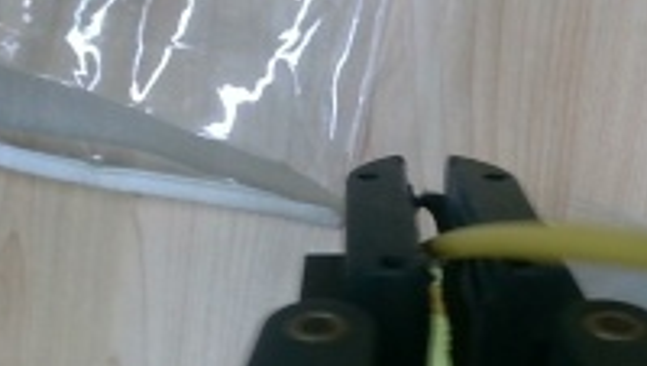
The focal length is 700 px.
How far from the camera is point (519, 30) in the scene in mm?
264

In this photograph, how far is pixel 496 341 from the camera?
82 millimetres

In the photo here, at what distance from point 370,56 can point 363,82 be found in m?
0.011

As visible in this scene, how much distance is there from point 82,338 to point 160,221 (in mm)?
65

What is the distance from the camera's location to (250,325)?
29.0cm

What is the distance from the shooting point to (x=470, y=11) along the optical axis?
27.1 cm

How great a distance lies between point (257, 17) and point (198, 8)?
28mm

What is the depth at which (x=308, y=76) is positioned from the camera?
0.957 ft

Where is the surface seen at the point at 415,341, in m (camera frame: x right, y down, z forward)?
(0.012, 0.020, 0.086)

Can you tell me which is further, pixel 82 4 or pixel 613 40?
pixel 82 4

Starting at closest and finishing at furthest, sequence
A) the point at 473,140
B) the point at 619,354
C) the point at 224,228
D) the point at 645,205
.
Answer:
the point at 619,354
the point at 645,205
the point at 473,140
the point at 224,228

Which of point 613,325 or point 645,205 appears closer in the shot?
point 613,325

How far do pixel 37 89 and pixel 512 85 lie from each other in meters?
0.184

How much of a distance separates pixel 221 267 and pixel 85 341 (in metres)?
0.076

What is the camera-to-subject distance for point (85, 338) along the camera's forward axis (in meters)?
0.318

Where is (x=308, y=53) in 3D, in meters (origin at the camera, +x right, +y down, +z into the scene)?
(-0.005, -0.052, 0.293)

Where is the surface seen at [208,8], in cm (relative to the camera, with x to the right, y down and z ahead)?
(-4.8, -7.4, 31.0)

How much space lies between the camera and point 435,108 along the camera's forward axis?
272 millimetres

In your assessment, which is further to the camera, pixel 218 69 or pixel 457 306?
pixel 218 69

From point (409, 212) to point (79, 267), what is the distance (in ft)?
0.819

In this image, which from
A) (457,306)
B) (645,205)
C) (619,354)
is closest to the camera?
(619,354)

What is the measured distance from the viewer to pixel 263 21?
0.987 feet

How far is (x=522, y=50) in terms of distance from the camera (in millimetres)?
263
